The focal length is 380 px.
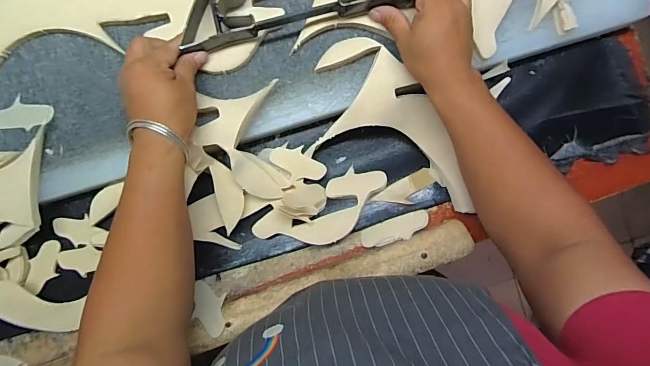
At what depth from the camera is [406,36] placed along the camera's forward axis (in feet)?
1.301

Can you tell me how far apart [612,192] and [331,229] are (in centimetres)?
34.6

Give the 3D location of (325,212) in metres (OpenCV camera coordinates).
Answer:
(0.000, 0.036, 0.464)

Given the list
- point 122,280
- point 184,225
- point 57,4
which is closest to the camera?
point 122,280

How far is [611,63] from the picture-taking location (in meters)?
0.479

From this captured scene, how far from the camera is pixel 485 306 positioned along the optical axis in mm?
271

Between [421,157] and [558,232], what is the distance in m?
0.178

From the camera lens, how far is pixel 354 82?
44.8cm

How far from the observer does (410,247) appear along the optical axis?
1.435ft

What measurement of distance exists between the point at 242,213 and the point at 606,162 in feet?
1.482

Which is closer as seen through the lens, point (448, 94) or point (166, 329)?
point (166, 329)

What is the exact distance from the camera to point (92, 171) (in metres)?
0.436

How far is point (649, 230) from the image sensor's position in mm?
1502

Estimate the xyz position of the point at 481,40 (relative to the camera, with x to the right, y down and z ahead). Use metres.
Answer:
(0.183, -0.167, 0.443)

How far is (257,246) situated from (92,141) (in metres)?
0.225

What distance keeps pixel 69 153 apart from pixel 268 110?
23.5 cm

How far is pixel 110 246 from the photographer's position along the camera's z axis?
1.181 ft

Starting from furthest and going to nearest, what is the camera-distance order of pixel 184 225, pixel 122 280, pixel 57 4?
pixel 57 4
pixel 184 225
pixel 122 280

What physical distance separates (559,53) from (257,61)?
38.8 cm

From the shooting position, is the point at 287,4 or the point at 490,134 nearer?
the point at 490,134

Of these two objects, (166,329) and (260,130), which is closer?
(166,329)

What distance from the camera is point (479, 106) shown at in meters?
0.380

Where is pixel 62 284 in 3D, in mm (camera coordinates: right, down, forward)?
(-322, 124, 464)
